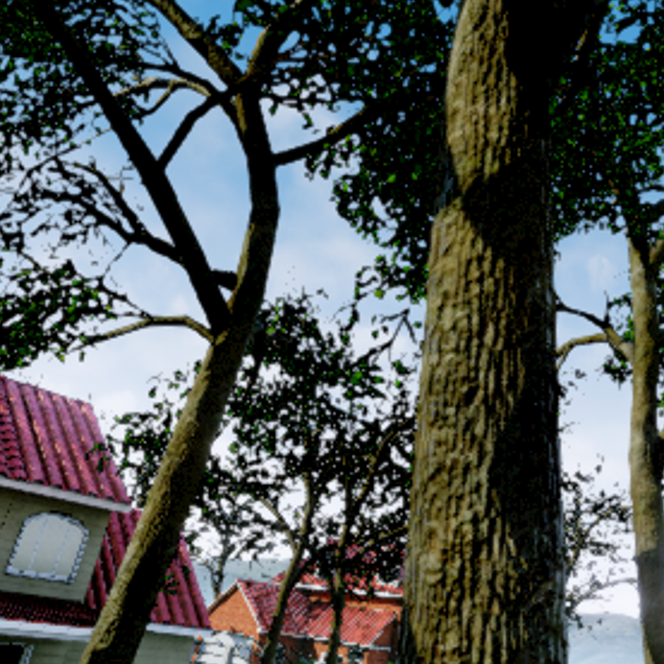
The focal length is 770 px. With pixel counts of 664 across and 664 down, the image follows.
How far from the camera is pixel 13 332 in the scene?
1576cm

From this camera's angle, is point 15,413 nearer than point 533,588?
No

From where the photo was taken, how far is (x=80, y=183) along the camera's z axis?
44.9 feet

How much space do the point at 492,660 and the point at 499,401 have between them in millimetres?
1148

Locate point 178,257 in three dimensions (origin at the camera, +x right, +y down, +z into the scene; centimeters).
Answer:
(-259, -141, 1398)

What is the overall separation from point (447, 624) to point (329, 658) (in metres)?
35.1

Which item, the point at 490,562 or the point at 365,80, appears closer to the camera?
the point at 490,562

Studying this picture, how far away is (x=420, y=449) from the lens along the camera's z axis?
4213 mm

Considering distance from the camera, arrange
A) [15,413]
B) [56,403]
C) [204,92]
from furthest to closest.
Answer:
1. [56,403]
2. [15,413]
3. [204,92]

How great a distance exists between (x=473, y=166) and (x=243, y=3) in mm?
6724

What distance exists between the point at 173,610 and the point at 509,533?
26124 millimetres

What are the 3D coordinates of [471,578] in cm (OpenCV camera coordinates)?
(69, 113, 382)

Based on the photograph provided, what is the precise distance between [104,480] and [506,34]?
76.6ft

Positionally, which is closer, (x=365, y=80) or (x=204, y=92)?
(x=365, y=80)

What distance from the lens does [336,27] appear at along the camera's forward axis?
399 inches

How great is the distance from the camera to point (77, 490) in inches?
974

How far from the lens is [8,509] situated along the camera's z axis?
23715 millimetres

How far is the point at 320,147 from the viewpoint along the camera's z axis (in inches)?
574

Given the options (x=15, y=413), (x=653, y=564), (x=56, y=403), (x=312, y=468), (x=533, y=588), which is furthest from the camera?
(x=312, y=468)

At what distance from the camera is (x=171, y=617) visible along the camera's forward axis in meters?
28.0

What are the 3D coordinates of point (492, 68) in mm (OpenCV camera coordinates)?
(1011, -1658, 4525)

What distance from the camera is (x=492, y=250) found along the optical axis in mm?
4212

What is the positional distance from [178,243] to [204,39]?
4896 millimetres
